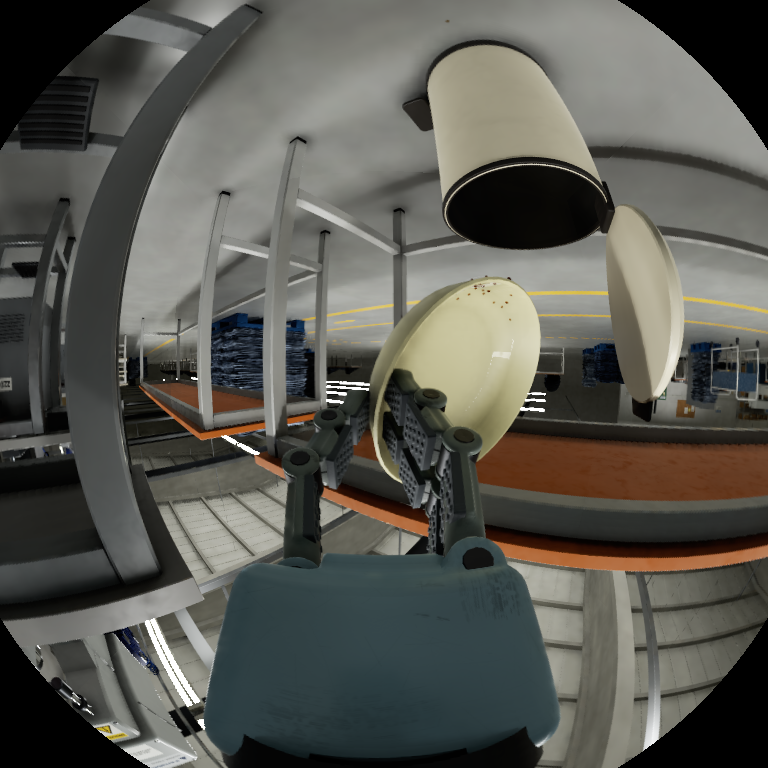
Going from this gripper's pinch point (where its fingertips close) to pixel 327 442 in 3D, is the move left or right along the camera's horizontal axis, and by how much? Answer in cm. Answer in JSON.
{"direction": "left", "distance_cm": 1.9}

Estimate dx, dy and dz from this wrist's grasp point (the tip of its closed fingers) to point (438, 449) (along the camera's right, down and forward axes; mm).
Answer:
(24, 10, -45)

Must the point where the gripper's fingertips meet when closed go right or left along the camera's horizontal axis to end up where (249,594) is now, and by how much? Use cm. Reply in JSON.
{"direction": "left", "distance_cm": 2.3}

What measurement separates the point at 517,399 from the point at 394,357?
0.145 m

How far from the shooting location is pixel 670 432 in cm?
40.3

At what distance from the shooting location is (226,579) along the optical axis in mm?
1750

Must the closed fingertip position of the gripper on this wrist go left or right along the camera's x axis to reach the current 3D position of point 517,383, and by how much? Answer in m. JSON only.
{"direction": "right", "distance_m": 0.117}

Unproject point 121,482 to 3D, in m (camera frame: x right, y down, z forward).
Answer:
(-0.187, 0.070, 0.119)

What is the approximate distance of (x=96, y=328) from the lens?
10.4 cm

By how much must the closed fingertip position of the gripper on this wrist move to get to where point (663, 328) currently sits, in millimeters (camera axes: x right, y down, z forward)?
(264, -67, 7)

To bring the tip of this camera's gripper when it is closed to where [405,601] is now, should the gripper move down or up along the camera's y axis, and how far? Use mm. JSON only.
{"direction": "down", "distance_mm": 27}

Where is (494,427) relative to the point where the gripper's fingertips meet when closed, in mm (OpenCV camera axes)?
(99, 23, 74)

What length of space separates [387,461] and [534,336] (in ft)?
0.464

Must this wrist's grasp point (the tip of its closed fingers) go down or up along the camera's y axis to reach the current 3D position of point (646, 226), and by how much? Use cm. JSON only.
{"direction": "up", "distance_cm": 16.3}

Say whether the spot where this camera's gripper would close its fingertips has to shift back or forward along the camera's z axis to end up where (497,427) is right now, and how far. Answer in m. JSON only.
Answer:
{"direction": "forward", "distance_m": 0.073}

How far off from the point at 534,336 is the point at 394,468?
0.463 ft

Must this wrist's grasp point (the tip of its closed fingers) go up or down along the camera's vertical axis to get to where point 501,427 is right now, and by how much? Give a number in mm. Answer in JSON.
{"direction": "down", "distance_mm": 23}

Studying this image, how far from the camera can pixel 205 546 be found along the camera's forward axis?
6.369 metres

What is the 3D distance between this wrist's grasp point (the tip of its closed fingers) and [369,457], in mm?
392

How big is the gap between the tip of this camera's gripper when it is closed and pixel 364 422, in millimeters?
11
